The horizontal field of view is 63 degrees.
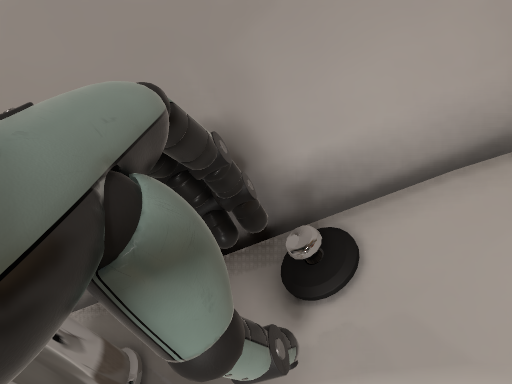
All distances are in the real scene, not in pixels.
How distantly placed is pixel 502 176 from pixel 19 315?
22.7cm

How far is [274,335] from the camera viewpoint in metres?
0.142

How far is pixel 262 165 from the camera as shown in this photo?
0.260 m

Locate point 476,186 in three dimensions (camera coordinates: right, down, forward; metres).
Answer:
(0.116, -0.003, 0.223)

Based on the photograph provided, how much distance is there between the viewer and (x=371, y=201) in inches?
10.06

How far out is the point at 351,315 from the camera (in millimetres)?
210

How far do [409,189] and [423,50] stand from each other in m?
0.078

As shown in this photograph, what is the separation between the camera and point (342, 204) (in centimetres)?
27.9

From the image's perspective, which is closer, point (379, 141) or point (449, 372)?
point (449, 372)

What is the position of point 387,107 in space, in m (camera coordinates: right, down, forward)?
(0.072, -0.046, 0.231)

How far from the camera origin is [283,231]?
299mm

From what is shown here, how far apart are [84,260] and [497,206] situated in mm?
201

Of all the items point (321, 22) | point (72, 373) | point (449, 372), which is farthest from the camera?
point (72, 373)

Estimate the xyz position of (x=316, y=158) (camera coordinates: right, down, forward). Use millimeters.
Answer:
(37, -20, 255)

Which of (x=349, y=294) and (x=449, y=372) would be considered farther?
(x=349, y=294)

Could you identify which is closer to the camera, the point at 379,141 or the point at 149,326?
the point at 149,326

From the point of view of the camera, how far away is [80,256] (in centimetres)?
7.3

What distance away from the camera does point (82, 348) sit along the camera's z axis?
23.3 cm

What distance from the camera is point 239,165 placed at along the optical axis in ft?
0.856

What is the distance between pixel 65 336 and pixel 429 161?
0.229 m

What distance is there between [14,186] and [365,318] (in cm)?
17.7

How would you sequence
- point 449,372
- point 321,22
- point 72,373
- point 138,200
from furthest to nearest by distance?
1. point 72,373
2. point 321,22
3. point 449,372
4. point 138,200

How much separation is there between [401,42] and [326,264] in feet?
0.393
